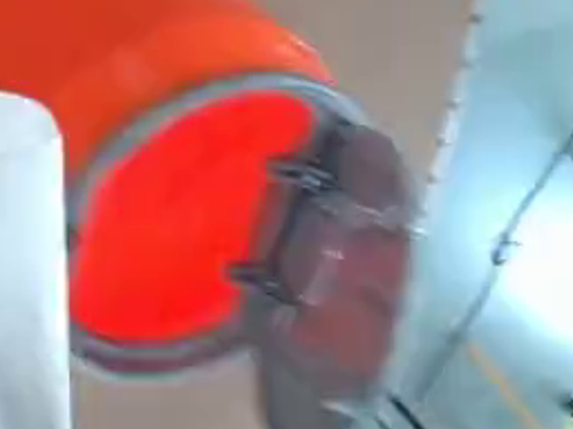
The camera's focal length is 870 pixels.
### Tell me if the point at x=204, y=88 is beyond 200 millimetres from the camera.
Yes.

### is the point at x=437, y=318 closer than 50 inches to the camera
No.

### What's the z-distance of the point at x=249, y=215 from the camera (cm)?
The depth is 41.4 centimetres.

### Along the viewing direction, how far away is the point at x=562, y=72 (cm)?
About 214.3 centimetres from the camera.

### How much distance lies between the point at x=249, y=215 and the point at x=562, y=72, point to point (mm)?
Roughly 1873 millimetres.

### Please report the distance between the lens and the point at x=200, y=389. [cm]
Maybe 80.8 centimetres.

